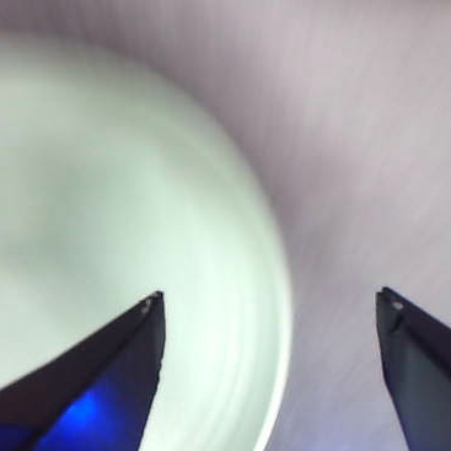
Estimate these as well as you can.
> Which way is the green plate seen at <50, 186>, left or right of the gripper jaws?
left
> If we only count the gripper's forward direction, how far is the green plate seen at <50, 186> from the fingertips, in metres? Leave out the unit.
0.099
